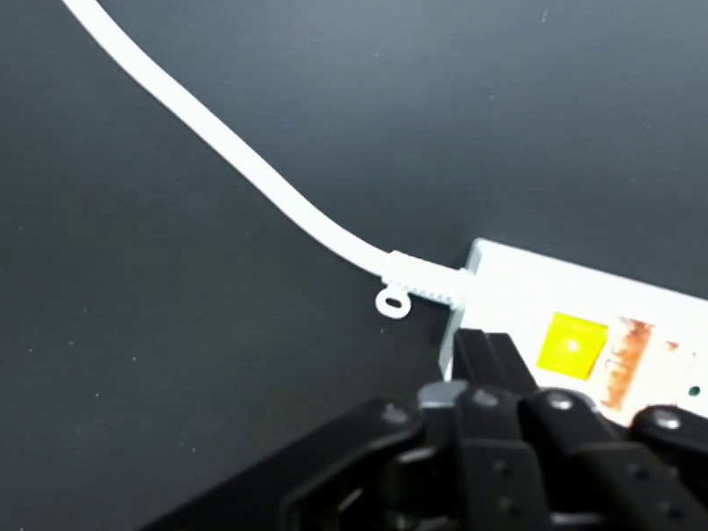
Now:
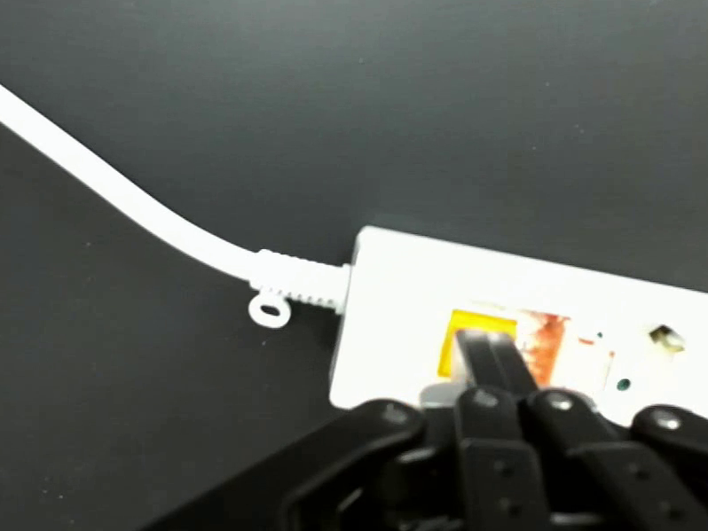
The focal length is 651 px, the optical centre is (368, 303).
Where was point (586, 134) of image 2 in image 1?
[681, 172]
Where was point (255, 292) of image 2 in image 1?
[384, 286]
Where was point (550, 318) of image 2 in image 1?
[637, 325]
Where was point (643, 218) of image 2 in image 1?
out of view
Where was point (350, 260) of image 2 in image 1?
[465, 265]
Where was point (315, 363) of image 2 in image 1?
[425, 350]
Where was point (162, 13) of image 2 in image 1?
[333, 47]
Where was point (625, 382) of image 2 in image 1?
[695, 389]
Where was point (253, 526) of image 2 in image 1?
on the gripper
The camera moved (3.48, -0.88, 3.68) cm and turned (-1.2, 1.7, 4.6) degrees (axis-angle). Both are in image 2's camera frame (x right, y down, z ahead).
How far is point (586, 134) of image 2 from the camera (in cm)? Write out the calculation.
In image 1: (681, 172)
Lens distortion: small
Without the rotation = (681, 172) rotated by (1.2, -1.7, -4.6) degrees = (647, 136)
Shift in x = 647 - 586 = 61 px
Pixels from centre = 647 - 368 = 279 px
Depth = (focal length · move right - pixels from centre · move ahead) / shift = (651 · 3.48 - 279 · 3.68) / 61 = (2265.48 - 1026.72) / 61 = 1238.76 / 61 = 20.3 cm
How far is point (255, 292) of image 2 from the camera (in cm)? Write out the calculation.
In image 1: (384, 286)
Lens distortion: small
Without the rotation = (384, 286) rotated by (1.2, -1.7, -4.6) degrees = (363, 272)
Shift in x = 363 - 255 = 108 px
Pixels from centre = 363 - 368 = -5 px
Depth = (focal length · move right - pixels from centre · move ahead) / shift = (651 · 3.48 - (-5) · 3.68) / 108 = (2265.48 - (-18.4)) / 108 = 2283.88 / 108 = 21.1 cm
